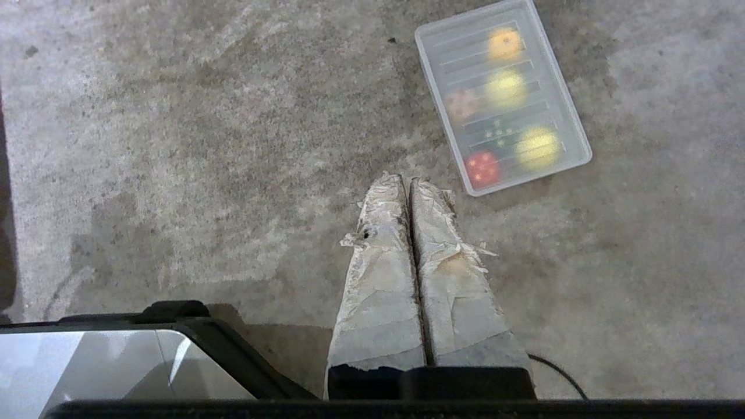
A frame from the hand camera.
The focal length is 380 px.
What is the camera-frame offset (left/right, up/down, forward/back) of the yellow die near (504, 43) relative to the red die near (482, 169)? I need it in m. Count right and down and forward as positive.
(+0.039, -0.196, +0.015)
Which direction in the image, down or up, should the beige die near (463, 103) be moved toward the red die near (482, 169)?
down
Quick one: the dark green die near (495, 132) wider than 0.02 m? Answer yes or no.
yes
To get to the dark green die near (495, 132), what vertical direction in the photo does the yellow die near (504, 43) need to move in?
down
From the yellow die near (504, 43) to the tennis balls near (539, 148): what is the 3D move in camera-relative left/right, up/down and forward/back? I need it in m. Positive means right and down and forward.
(+0.045, +0.166, -0.019)
